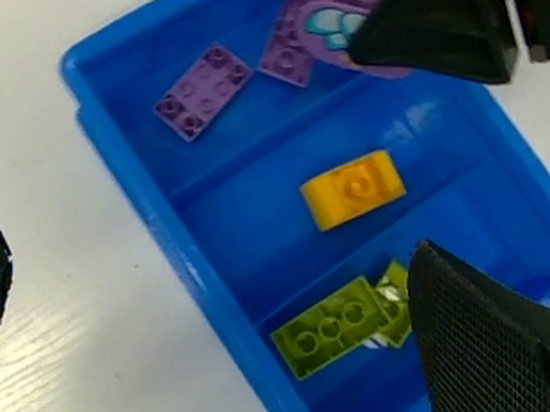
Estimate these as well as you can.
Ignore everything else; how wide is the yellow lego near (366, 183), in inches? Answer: 1.2 inches wide.
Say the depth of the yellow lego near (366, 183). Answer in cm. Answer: The yellow lego near (366, 183) sits about 43.8 centimeters away.
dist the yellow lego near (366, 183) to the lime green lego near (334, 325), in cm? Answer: My estimate is 9.3 centimeters.
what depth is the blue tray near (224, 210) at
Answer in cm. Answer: It's about 43.6 centimeters away.
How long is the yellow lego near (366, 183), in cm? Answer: I'd put the yellow lego near (366, 183) at 5.9 centimeters.
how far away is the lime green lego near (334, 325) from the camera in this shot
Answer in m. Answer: Depth: 0.401 meters.
